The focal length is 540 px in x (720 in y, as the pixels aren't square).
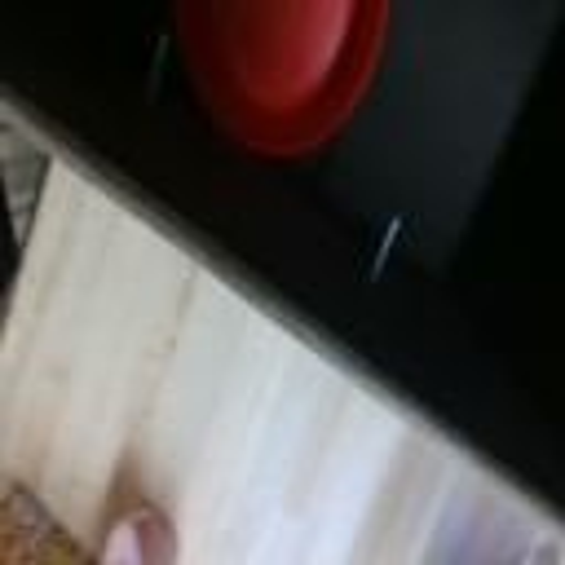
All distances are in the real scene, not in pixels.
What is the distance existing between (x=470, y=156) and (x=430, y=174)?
0.025m

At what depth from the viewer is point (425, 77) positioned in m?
0.339

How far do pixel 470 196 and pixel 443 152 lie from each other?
2.7cm

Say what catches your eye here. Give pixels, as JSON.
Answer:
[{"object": "glossy orange-red round bowl", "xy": [280, 59]}]

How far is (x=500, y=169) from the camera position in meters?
0.344

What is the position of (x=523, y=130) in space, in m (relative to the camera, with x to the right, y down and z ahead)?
(0.147, -0.069, 0.338)

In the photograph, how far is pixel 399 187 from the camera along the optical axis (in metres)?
0.352

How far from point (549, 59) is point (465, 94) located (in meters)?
0.050

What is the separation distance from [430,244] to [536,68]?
0.327 ft

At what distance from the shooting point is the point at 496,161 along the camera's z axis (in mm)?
343

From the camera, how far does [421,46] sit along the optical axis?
33.6 cm

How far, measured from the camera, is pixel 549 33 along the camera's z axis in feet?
1.074

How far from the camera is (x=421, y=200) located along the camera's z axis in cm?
35.1

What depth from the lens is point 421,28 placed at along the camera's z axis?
0.335 metres

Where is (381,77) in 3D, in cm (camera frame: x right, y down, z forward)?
(6.1, -9.5, 34.2)
